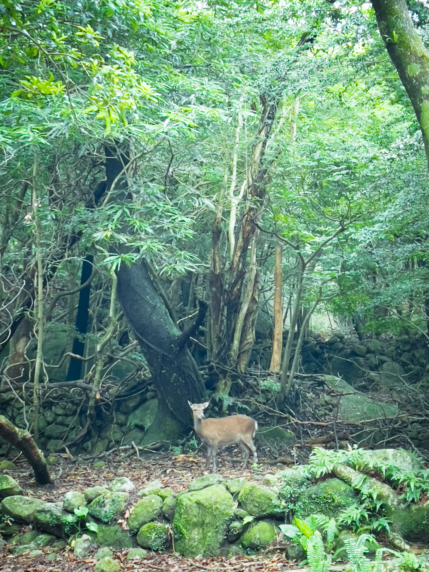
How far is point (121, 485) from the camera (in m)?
6.777
